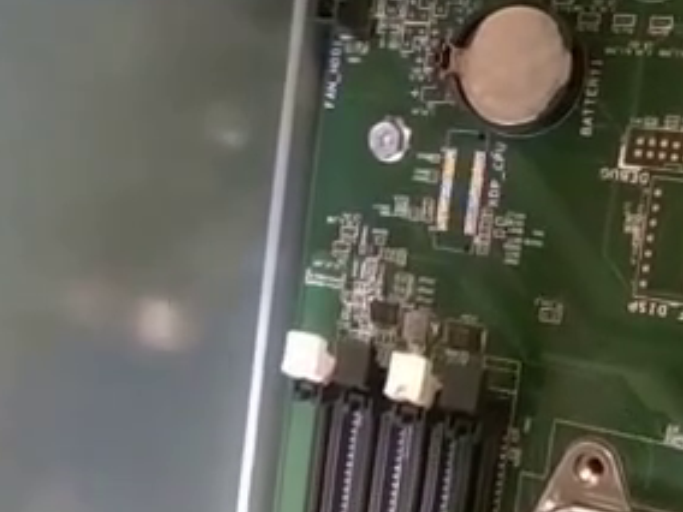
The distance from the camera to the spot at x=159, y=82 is 15 cm.
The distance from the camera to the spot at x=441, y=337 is 17 cm.
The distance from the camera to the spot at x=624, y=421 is 16 cm.
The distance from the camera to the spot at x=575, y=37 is 16 cm.
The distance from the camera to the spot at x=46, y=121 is 13 cm.
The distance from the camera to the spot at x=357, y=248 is 18 cm.
